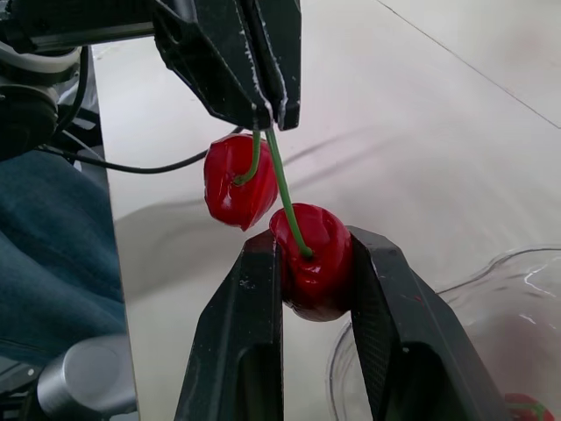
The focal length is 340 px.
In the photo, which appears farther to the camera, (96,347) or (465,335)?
(96,347)

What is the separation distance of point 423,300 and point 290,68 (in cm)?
5.3

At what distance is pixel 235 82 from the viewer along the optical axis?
66mm

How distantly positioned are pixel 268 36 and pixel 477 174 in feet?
0.697

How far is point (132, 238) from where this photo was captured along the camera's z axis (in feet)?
0.883

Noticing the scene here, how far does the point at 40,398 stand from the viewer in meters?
0.350

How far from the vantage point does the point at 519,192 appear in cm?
21.8

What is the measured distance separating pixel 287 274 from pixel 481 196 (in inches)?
7.60

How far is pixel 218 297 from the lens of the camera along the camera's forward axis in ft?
0.217

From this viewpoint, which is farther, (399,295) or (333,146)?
(333,146)

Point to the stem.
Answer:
[285,188]

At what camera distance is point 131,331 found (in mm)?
228

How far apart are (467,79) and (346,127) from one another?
11.1 centimetres

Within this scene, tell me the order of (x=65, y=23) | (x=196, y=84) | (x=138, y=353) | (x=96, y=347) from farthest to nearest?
1. (x=96, y=347)
2. (x=138, y=353)
3. (x=65, y=23)
4. (x=196, y=84)

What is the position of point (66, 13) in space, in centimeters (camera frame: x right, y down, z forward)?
(-7.6, -7.0, 12.0)

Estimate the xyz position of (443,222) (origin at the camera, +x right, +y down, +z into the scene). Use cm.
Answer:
(10.3, 0.7, 21.6)

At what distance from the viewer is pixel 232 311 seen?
2.47 inches

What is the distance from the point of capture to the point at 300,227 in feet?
0.274
